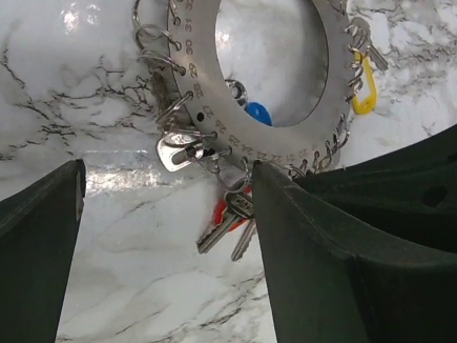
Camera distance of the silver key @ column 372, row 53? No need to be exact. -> 291 millimeters
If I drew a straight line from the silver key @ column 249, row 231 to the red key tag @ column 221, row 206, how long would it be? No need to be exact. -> 29 millimeters
